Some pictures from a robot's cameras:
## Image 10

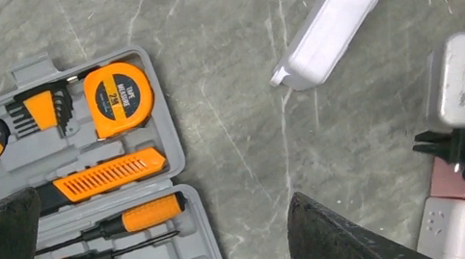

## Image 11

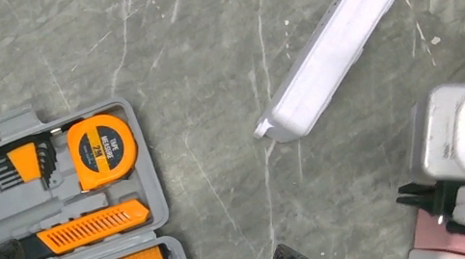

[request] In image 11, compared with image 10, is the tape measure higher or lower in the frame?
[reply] Lower
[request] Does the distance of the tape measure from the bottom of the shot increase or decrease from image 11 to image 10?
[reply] Increase
